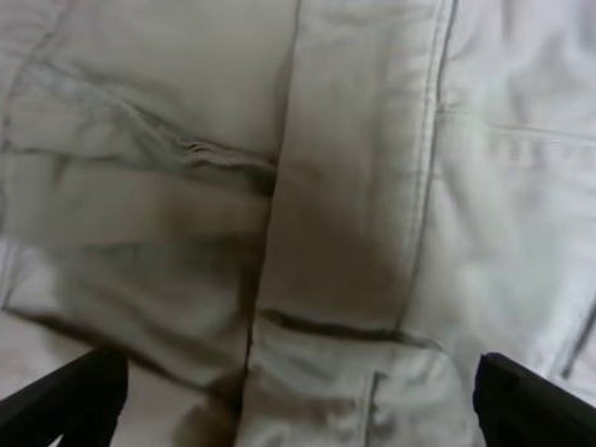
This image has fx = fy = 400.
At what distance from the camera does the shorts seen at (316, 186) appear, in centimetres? It's roughly 12.1 cm from the lens.
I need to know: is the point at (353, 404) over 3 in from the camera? Yes
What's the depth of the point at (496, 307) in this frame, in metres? The depth is 0.127 m.
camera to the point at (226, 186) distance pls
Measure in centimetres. 12.2 cm or so.
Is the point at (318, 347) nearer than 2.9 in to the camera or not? No
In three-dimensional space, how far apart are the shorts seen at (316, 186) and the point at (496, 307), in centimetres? It comes to 6.9 cm.
